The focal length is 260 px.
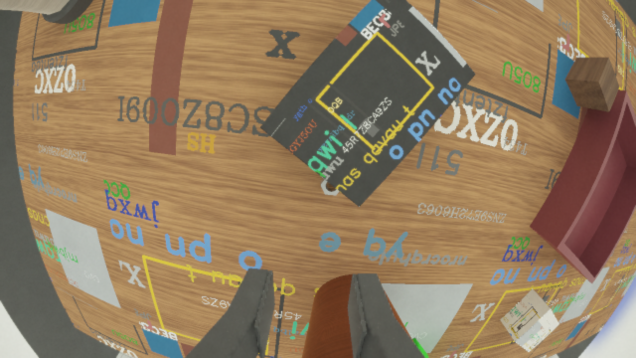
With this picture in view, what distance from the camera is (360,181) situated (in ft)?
0.445

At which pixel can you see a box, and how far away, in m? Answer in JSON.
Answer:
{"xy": [370, 97], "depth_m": 0.122}

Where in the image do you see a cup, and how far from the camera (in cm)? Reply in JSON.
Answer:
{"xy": [333, 321], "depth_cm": 15.3}

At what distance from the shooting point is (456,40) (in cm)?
14.9

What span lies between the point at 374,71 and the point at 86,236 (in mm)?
303

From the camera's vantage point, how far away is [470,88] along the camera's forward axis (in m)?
0.159

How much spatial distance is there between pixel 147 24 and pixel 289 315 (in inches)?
10.73

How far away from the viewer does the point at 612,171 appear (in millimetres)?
178

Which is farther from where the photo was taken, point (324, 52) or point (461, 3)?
point (461, 3)

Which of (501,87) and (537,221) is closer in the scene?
(501,87)

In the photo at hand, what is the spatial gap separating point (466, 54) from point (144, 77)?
0.234m

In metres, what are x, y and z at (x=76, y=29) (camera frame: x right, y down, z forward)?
(-0.215, -0.133, 0.133)

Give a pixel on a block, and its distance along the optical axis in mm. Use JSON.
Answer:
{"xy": [589, 83], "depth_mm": 124}

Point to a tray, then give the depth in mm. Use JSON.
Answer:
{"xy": [582, 185], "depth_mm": 150}

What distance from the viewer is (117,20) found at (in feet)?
0.447

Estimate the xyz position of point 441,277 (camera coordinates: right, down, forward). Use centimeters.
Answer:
(11.4, 9.1, 21.0)

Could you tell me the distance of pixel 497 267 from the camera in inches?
8.29

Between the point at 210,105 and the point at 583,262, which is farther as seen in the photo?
the point at 583,262

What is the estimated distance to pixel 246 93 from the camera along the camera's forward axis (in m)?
0.160

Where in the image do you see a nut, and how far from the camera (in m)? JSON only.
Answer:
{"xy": [327, 189], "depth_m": 0.176}

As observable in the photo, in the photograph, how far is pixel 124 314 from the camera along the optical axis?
0.231 m

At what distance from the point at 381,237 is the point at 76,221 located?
0.998 feet
